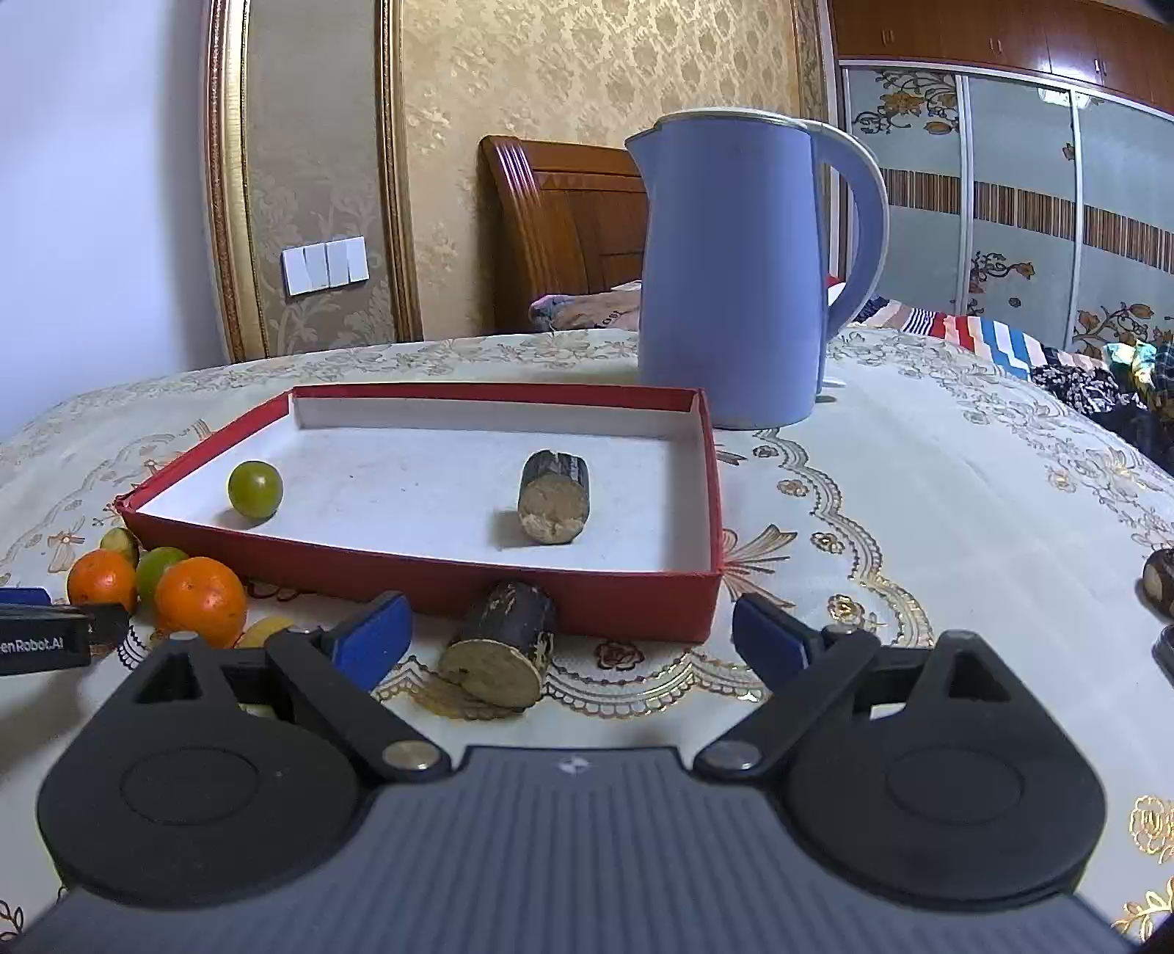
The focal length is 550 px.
Prompt: Which is the smaller object in reality, the dark cut cylinder chunk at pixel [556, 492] or the blue kettle?
Response: the dark cut cylinder chunk

Prompt: Where is the dark cut cylinder chunk vertically in the frame compared to the blue kettle, up or down?
Response: down

Prompt: with the blue kettle as reference, is the tray at pixel [401, 478] up or down in the image
Response: down

